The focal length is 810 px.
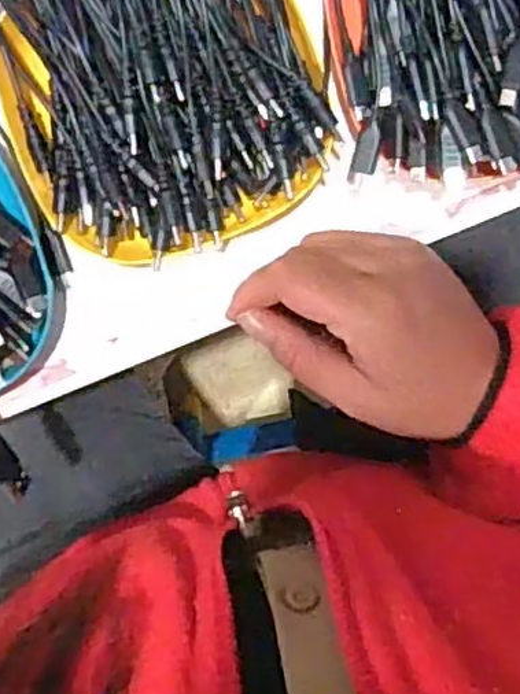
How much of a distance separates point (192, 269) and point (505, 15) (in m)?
0.18

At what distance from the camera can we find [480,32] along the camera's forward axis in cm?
30.4

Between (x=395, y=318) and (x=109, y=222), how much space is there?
0.433 ft

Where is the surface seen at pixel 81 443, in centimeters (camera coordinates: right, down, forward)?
(-10.6, 5.4, 51.3)

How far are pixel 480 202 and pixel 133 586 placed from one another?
0.22 metres

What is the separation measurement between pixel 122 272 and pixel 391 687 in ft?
0.73

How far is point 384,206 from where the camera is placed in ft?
1.22

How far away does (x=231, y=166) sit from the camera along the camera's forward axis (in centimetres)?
35.0

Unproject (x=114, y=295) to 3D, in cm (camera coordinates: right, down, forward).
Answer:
(-6.9, -2.6, 39.2)

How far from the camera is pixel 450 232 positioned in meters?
0.37

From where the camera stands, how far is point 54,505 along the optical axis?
1.654 ft

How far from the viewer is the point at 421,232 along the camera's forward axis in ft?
1.21

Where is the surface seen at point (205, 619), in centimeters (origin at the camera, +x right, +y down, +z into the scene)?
(-1.8, 9.1, 30.3)

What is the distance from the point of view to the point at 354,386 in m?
0.34

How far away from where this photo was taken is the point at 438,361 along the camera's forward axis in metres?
0.33

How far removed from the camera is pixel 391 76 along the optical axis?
1.074 ft
